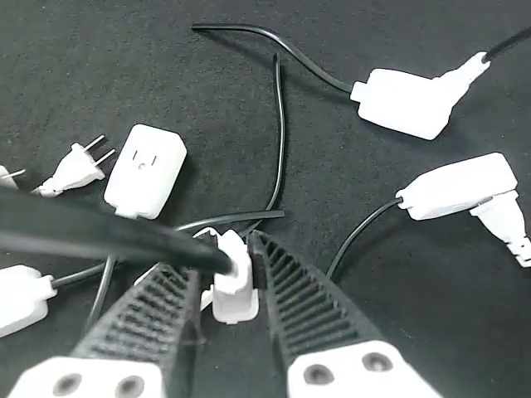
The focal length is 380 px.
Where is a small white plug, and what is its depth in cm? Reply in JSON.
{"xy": [26, 290], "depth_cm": 19.4}
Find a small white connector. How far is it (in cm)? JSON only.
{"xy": [78, 169], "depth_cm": 22.1}
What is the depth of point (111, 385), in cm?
7.0
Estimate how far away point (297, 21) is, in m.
0.266
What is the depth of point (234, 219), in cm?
21.2
